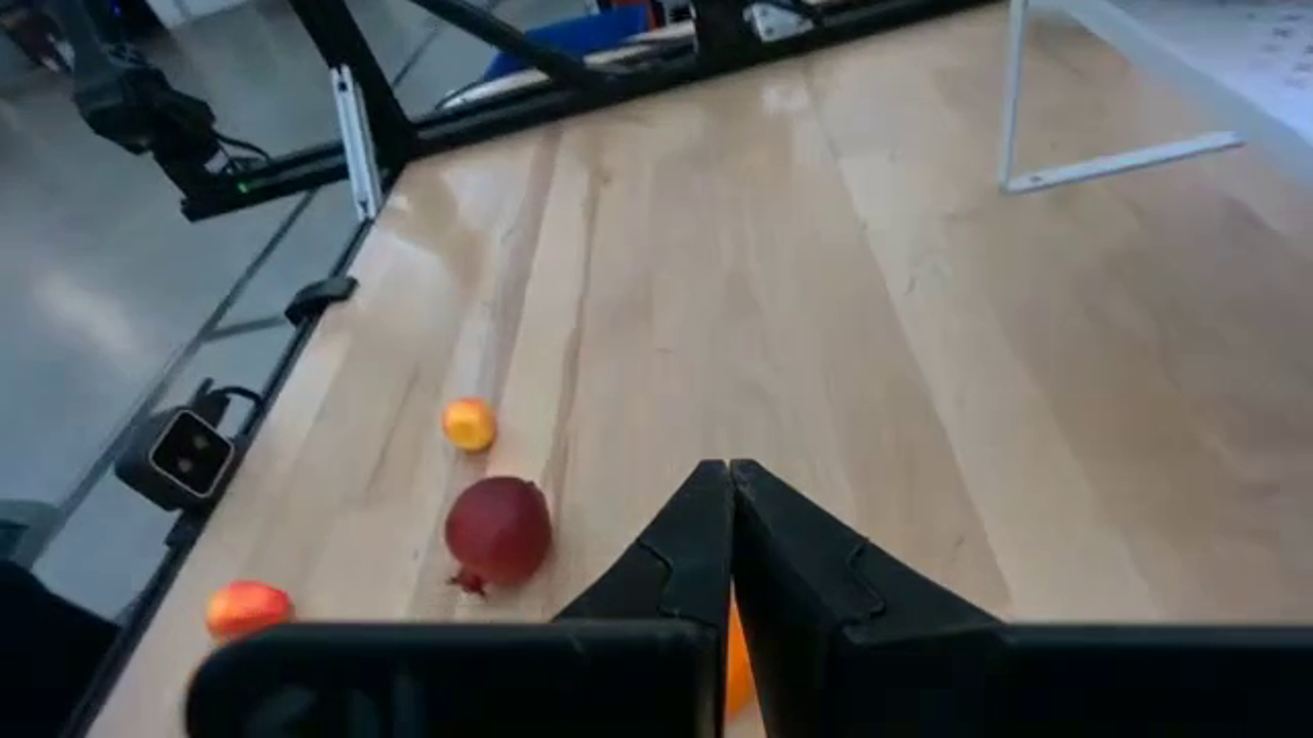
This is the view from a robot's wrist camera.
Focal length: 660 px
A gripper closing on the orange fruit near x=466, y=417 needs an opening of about 0.029 metres.
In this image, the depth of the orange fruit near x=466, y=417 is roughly 0.362 metres.
